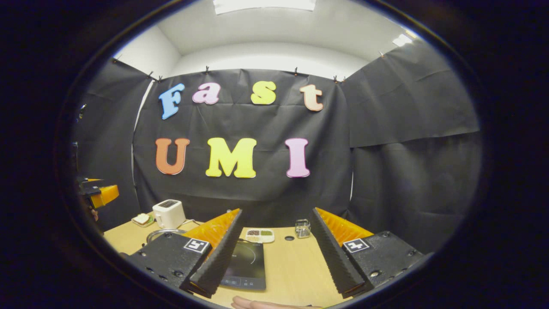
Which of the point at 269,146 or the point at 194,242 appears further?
the point at 269,146

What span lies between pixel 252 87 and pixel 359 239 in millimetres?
1228

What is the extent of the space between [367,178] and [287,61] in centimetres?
144.6

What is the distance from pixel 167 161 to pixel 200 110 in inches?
20.70

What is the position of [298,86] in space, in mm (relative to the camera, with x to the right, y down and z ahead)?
(205, -709, 1052)

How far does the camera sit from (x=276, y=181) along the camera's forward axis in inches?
36.72

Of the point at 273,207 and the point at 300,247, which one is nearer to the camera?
the point at 300,247

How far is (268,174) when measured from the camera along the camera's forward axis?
941 millimetres

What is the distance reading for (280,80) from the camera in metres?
1.041

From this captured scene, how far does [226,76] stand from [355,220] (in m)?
1.718

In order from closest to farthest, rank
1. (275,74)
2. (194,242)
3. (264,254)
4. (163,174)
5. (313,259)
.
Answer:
(194,242) → (313,259) → (264,254) → (163,174) → (275,74)

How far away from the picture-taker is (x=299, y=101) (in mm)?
1025

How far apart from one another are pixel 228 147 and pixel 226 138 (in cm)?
8.2

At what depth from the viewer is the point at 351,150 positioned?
37.71 inches

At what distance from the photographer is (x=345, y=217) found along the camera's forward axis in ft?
2.940

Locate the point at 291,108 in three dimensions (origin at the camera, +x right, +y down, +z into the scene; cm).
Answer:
(12.1, -43.9, 100.9)

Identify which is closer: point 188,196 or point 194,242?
point 194,242

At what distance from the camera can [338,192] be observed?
3.024ft

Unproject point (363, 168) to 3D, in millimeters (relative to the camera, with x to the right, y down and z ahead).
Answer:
(613, 88, 814)

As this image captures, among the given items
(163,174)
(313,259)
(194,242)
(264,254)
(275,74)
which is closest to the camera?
(194,242)

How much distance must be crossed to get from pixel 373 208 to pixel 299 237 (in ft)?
1.702

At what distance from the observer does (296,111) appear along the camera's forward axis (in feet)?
3.295

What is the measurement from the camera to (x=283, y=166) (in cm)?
95.1
